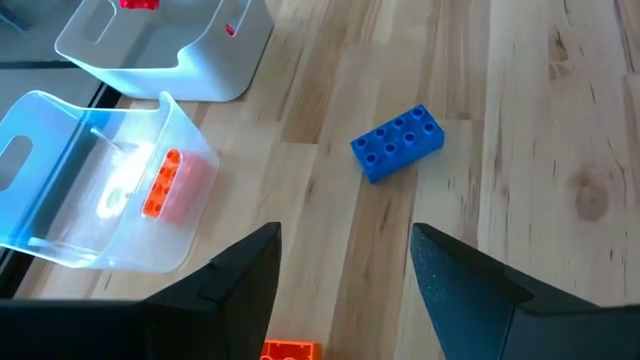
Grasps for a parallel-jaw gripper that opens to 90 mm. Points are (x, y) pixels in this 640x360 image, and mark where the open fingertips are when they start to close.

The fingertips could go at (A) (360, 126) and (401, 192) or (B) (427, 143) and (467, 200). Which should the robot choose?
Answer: A

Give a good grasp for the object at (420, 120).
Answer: [[348, 174], [445, 120]]

